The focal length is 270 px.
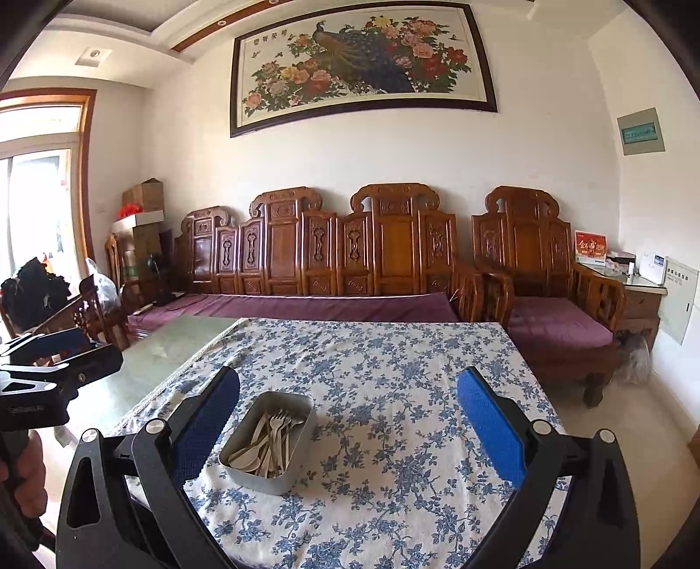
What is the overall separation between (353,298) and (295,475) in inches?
47.34

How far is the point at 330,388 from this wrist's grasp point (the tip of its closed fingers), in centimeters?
51.7

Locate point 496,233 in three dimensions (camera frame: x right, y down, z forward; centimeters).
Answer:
(86.9, -36.3, 138.5)

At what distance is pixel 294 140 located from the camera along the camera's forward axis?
5.060ft

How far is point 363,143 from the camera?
146.6 cm

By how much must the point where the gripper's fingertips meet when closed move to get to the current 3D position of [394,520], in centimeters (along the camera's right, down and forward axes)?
(6.6, 28.7, 15.4)

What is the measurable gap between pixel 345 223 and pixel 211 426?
1579mm

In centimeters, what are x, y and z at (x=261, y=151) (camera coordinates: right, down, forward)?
(-60.1, -99.7, 160.6)

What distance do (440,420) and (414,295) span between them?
1060 mm

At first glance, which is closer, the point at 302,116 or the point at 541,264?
the point at 541,264

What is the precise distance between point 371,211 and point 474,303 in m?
0.865

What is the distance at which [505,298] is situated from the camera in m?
0.913

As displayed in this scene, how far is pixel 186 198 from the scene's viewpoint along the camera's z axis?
72.25 inches

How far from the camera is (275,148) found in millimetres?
1583

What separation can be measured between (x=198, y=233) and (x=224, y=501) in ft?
6.553

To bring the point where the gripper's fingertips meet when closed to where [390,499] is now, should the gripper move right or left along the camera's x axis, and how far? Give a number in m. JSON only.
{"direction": "right", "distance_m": 0.064}

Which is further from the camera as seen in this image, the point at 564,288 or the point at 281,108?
the point at 281,108

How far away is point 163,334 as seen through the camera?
0.920 metres

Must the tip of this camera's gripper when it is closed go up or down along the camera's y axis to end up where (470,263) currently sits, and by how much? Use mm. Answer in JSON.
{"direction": "up", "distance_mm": 213}

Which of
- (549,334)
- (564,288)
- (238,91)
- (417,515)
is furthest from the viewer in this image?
(238,91)

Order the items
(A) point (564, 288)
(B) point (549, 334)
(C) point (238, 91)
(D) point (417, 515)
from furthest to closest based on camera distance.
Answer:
(C) point (238, 91)
(A) point (564, 288)
(B) point (549, 334)
(D) point (417, 515)

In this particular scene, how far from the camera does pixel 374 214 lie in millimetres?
1537

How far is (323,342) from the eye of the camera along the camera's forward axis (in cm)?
83.3

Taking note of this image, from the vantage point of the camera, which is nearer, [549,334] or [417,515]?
[417,515]

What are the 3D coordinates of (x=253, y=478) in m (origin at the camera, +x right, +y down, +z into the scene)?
(-0.142, 0.274, 0.319)

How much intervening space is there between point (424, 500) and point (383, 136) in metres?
1.698

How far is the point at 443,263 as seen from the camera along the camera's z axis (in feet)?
4.837
